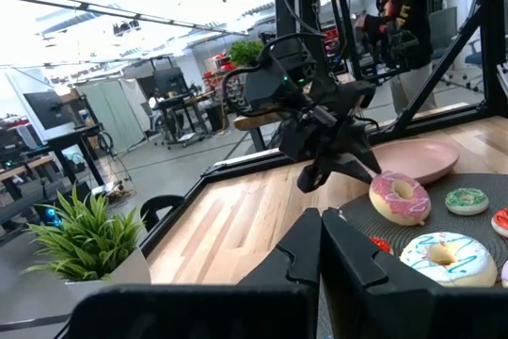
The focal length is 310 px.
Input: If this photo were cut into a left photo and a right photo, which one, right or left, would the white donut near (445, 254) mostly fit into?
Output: right
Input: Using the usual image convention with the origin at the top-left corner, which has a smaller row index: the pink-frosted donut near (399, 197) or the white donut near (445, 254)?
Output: the pink-frosted donut
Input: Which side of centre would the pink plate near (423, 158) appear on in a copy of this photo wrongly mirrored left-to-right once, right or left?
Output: left
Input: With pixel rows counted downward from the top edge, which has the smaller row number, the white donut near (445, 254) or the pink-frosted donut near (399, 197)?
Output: the pink-frosted donut
